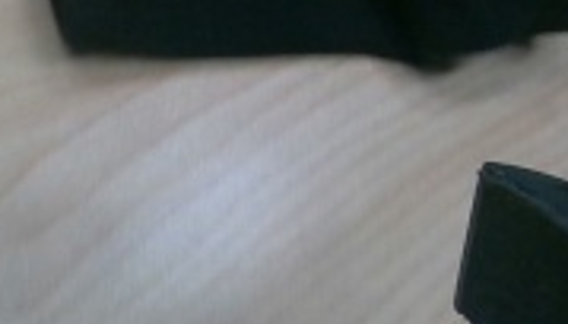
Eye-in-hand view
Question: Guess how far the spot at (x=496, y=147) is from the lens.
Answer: 0.197 metres

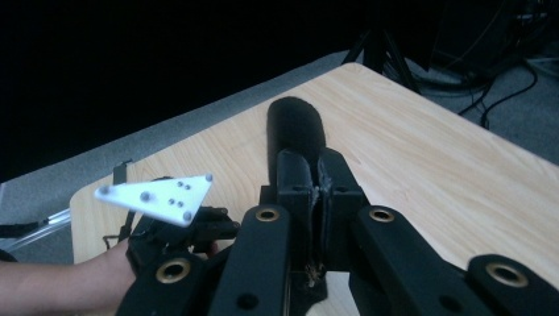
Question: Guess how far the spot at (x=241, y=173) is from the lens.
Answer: 0.451 metres

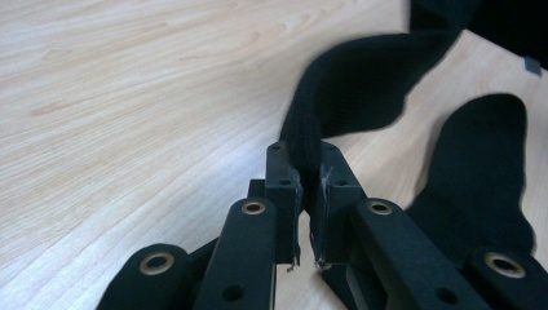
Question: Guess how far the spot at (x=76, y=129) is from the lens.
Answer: 0.186 metres

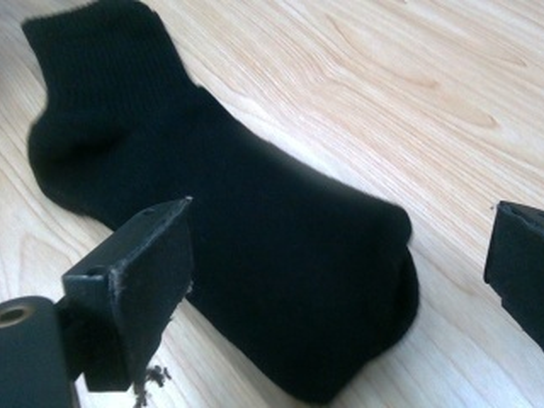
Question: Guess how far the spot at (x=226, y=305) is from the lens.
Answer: 0.144 metres

